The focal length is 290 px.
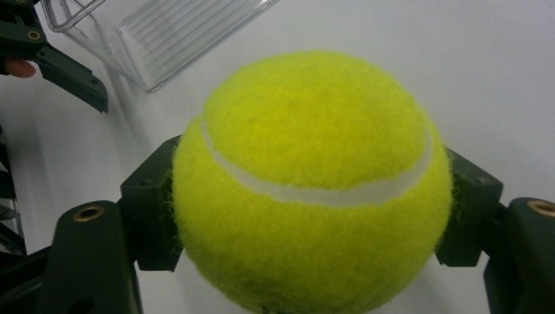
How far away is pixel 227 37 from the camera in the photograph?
0.708ft

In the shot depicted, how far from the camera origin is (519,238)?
0.199 feet

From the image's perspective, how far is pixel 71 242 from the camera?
0.198ft

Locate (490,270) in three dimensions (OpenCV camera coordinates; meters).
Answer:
(0.053, 0.028, 0.070)

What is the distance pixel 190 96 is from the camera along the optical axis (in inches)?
8.23

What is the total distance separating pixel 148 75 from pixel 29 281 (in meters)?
0.20

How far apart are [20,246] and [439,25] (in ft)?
1.07

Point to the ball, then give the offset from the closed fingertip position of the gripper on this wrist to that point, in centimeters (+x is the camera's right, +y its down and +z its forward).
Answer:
(312, 179), offset (-0.2, -0.2, -6.0)

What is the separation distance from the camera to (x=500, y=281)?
2.60 inches

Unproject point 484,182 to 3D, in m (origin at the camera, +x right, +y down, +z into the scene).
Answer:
(0.052, 0.006, 0.070)

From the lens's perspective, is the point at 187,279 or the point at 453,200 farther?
the point at 187,279

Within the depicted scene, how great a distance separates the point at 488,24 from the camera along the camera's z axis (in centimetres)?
16.1

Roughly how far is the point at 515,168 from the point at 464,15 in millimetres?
95

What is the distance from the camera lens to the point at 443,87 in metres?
0.16

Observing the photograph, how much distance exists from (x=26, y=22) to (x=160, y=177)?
6.28 inches

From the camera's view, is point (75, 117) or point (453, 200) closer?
point (453, 200)

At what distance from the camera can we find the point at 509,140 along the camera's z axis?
139 mm

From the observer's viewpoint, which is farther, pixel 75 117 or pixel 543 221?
pixel 75 117
